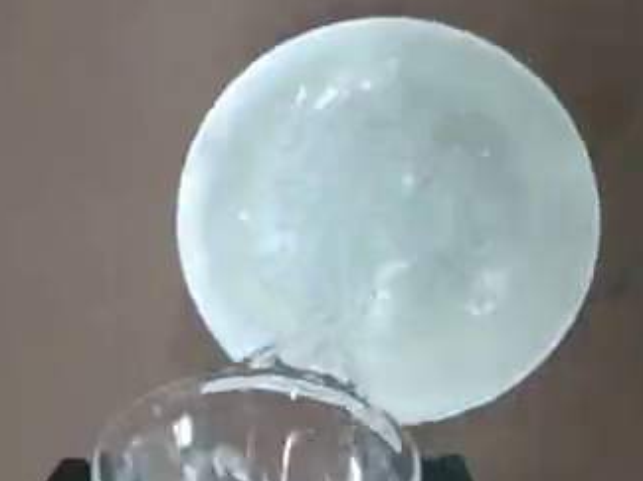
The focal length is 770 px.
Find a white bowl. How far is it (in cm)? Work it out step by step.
Position in the image: (388, 224)
Edges: (194, 136), (589, 284)
Size in pixels = sqrt((589 - 194)^2 + (284 - 136)^2) = 422 px
Physical size: about 11.7 cm
Distance from the camera = focal length * physical size / size in pixels = 770 * 11.7 / 422 = 21.3 cm
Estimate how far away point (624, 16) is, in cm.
23.7
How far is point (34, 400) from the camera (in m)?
0.300
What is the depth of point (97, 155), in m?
0.270
